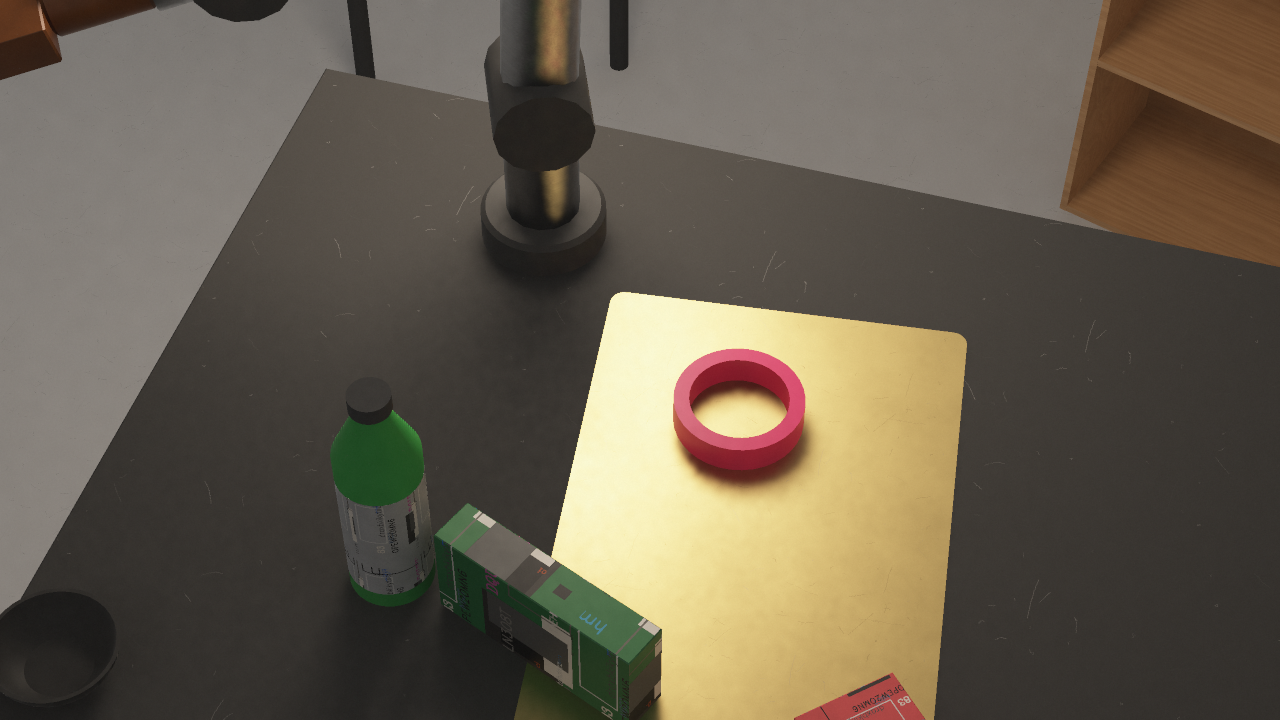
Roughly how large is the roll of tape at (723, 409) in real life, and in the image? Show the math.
Real size ~ 9.8 cm
Opposite edges: (673, 409), (804, 409)
Apparent size = 804 - 673 = 131 px
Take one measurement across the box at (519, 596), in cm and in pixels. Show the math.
Real size ~ 18.5 cm
Opposite edges: (434, 539), (660, 690)
Apparent size = sqrt((660 - 434)**2 + (690 - 539)**2) = 272 px
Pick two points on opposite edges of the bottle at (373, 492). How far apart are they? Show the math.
Real size ~ 6.0 cm
Opposite edges: (337, 498), (426, 484)
Apparent size = sqrt((426 - 337)**2 + (498 - 484)**2) = 90 px
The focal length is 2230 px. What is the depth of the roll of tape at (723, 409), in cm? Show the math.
Distance from the camera = focal length * real size / apparent size = 2230 * 9.8 / 131 = 166.8 cm
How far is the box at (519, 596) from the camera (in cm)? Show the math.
Distance from the camera = focal length * real size / apparent size = 2230 * 18.5 / 272 = 151.7 cm
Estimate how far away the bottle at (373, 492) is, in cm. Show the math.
Distance from the camera = focal length * real size / apparent size = 2230 * 6.0 / 90 = 148.7 cm
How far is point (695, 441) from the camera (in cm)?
165.8
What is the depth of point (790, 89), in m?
3.330
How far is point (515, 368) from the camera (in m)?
1.728
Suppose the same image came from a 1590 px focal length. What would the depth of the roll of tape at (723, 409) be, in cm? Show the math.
Distance from the camera = focal length * real size / apparent size = 1590 * 9.8 / 131 = 118.9 cm
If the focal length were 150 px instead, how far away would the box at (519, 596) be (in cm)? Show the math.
Distance from the camera = focal length * real size / apparent size = 150 * 18.5 / 272 = 10.2 cm
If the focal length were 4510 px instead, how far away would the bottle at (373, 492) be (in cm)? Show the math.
Distance from the camera = focal length * real size / apparent size = 4510 * 6.0 / 90 = 300.7 cm
